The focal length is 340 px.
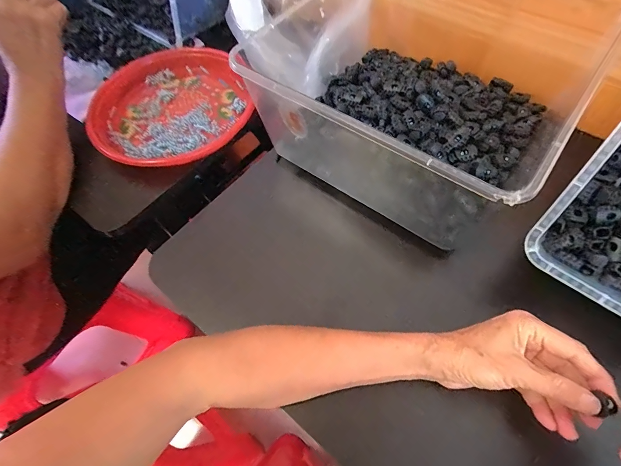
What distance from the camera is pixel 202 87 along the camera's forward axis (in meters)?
0.553

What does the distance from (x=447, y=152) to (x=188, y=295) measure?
359 mm

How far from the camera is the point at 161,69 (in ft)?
1.831

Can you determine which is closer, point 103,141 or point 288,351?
point 288,351

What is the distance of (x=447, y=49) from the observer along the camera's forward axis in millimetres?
493

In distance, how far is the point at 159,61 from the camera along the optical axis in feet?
1.815

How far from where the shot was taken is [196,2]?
586mm

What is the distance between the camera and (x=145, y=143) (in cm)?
48.6

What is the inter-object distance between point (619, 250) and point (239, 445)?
86.8 cm

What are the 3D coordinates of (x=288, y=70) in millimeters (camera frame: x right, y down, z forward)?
(-30, -221, 460)

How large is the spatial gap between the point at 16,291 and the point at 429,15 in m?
0.739

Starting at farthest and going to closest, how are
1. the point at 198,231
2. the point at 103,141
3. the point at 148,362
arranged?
the point at 103,141 → the point at 198,231 → the point at 148,362

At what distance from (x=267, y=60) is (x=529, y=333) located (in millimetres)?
481

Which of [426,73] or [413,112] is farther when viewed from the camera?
[426,73]

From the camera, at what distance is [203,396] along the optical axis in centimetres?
26.5

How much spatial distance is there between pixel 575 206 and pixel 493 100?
0.634 feet

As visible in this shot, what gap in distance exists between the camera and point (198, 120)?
49.6cm

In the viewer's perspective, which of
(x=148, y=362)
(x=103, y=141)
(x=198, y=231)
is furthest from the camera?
(x=103, y=141)

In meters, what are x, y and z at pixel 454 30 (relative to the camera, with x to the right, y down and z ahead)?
(0.203, -0.286, 0.475)

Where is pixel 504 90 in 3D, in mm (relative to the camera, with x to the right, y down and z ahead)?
(263, -193, 457)

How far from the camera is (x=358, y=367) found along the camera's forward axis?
28.1cm

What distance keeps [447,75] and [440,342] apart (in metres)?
0.376

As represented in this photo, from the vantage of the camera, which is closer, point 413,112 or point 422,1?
point 413,112
